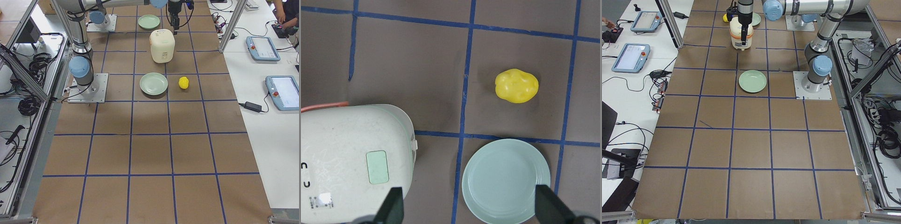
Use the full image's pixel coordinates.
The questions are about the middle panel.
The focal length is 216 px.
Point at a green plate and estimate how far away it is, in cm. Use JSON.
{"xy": [506, 182], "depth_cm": 49.2}
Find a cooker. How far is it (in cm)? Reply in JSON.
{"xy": [352, 159], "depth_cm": 28.9}
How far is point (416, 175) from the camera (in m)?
0.483
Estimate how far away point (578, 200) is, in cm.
51.6
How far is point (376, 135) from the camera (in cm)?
29.1
